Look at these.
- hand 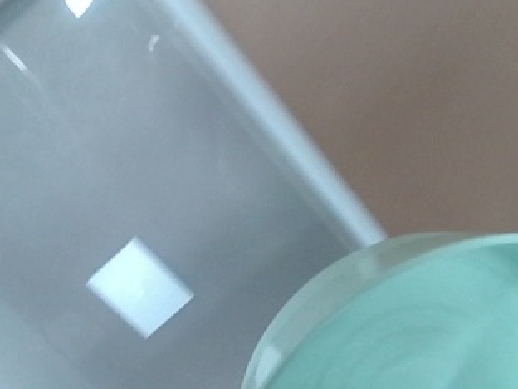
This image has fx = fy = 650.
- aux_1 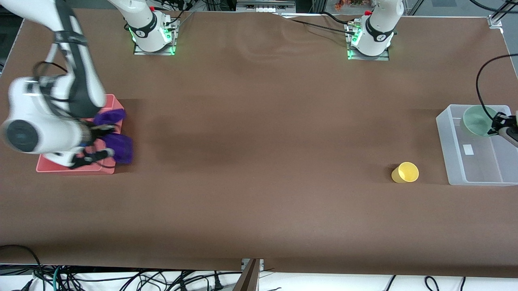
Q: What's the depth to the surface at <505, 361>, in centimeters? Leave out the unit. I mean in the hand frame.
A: 18.3
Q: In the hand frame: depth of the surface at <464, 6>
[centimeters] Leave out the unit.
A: 32.4
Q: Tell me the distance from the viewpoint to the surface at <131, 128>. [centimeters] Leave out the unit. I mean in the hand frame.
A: 32.4
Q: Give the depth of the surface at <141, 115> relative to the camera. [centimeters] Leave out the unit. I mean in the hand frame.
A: 32.3
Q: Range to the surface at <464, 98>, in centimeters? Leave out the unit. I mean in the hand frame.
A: 33.6
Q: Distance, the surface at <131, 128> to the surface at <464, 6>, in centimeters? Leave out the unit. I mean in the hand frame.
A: 17.9
